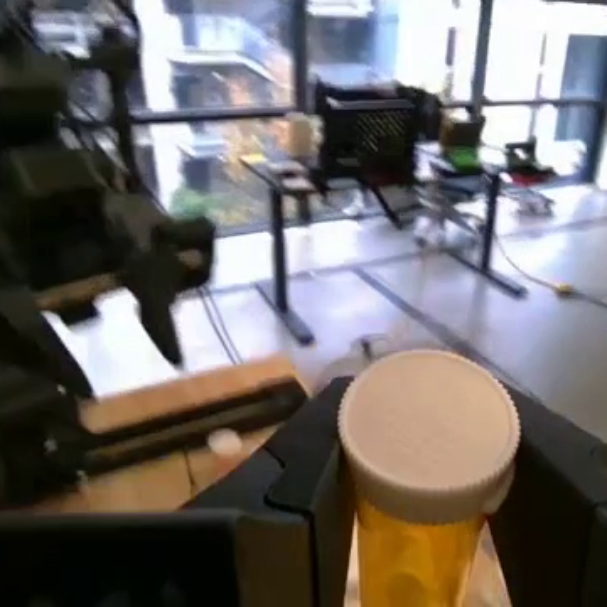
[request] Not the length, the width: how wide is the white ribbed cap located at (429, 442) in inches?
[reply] 1.0 inches
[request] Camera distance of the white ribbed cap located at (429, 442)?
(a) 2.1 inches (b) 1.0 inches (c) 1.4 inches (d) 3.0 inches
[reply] (d) 3.0 inches
